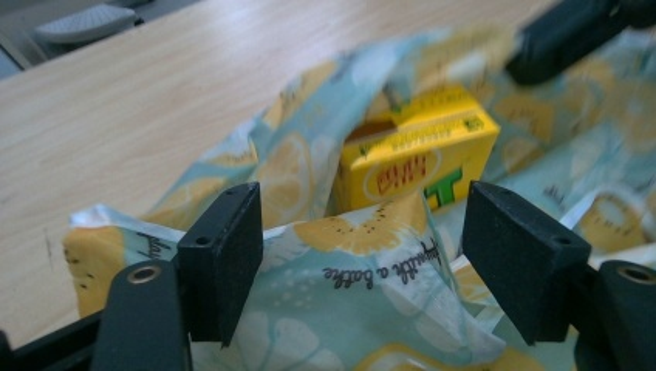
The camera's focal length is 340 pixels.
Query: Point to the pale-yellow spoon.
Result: I can't tell, because I don't see any pale-yellow spoon.
